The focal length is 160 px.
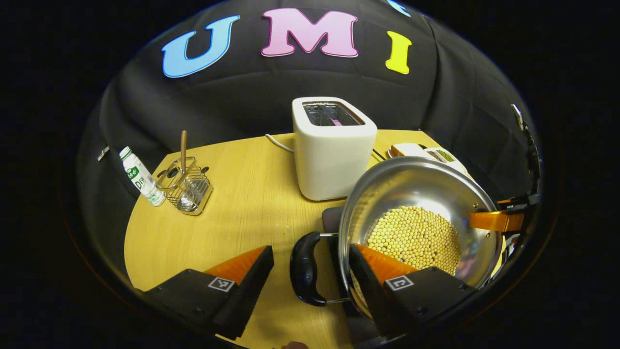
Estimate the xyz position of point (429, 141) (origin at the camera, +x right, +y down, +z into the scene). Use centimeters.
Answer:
(48.7, -16.5, 47.2)

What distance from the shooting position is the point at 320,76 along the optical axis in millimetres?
473

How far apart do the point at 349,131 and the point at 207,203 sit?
1.118 feet

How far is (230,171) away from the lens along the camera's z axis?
1.254 ft

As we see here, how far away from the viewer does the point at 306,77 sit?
0.465 m

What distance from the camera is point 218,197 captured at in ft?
1.035

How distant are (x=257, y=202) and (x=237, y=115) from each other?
42.3 centimetres

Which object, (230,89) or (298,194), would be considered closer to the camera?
(298,194)

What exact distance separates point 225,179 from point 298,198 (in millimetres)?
201

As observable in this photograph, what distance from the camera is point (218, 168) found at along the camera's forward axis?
1.293 feet

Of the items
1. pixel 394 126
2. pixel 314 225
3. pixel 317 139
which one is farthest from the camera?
pixel 394 126

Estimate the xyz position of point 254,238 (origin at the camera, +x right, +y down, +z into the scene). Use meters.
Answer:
(-0.098, 0.123, 0.245)

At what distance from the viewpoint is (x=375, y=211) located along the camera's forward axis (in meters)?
0.206

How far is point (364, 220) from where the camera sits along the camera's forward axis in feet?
0.637

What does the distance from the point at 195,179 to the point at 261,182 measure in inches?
6.17

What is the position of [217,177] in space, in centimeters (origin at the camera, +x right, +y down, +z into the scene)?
(-24.5, 0.0, 36.5)

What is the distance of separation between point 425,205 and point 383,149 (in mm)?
251

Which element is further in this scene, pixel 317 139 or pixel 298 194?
pixel 298 194

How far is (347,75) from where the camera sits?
48.3cm

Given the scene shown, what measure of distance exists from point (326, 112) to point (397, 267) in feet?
0.993

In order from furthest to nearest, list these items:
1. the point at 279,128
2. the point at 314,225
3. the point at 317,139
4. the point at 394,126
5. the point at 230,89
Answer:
the point at 394,126 → the point at 279,128 → the point at 230,89 → the point at 314,225 → the point at 317,139

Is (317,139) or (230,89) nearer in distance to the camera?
(317,139)

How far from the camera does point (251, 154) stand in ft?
1.445
